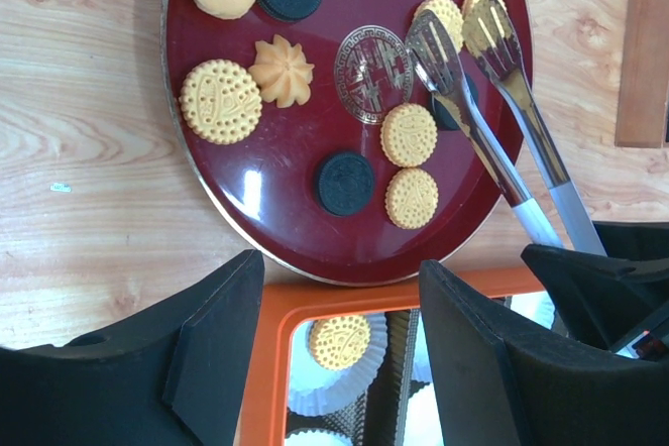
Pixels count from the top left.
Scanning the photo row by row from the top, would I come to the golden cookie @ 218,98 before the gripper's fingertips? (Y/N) Y
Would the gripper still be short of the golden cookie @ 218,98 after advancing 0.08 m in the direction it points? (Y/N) Y
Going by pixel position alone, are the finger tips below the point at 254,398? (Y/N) N
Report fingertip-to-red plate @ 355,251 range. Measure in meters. 0.183 m
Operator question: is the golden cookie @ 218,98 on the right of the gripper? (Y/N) N
